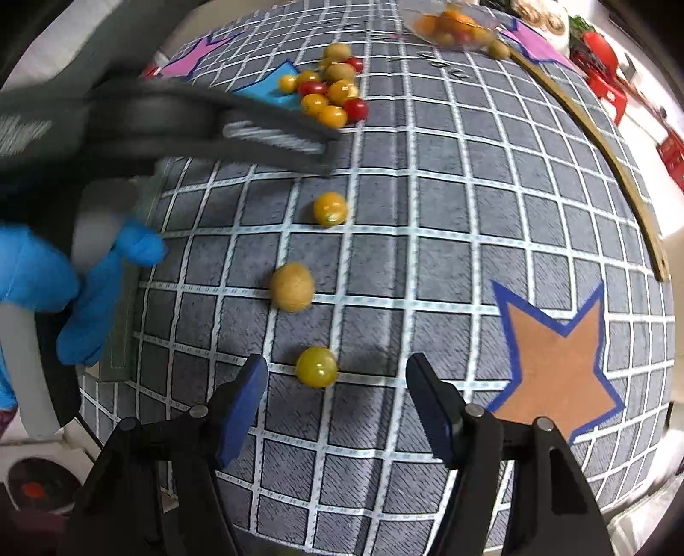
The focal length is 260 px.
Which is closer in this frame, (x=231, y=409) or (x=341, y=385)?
(x=231, y=409)

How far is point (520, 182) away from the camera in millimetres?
143

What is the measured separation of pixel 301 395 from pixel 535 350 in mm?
143

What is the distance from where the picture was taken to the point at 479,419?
6.6 cm

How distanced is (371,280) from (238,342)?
3.51 inches

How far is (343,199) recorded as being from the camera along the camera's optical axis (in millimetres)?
161

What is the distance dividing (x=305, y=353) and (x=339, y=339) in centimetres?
2.2

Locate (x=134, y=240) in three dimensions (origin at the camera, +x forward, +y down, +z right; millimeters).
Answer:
(84, -22, -84)

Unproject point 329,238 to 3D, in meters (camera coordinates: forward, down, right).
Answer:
(0.158, -0.033, -0.004)

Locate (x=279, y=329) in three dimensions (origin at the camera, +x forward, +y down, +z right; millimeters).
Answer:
(152, 22, -33)

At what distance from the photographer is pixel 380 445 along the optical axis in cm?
12.7

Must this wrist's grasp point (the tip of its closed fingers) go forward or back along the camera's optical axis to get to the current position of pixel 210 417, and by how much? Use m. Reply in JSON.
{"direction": "back", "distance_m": 0.059}

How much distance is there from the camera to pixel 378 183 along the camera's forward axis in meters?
0.159

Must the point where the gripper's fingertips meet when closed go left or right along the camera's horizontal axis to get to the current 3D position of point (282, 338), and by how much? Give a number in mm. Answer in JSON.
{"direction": "left", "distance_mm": 32}

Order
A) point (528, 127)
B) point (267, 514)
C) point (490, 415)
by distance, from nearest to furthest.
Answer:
point (490, 415) → point (267, 514) → point (528, 127)

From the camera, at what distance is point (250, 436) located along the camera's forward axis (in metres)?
0.141

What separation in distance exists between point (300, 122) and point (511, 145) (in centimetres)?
17.9

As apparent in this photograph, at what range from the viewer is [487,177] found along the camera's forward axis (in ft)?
0.485

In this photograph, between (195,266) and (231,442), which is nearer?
(231,442)

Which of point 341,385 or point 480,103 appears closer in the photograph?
point 341,385

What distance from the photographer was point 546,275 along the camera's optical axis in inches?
5.09

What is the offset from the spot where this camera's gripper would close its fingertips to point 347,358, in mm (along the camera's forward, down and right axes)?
(12, 0, 5)

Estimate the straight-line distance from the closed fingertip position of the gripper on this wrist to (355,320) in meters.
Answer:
0.028

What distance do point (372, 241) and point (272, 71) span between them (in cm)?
24.6

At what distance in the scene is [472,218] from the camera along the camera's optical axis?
145mm

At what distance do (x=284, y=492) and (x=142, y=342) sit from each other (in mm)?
156

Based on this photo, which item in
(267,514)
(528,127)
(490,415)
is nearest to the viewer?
(490,415)
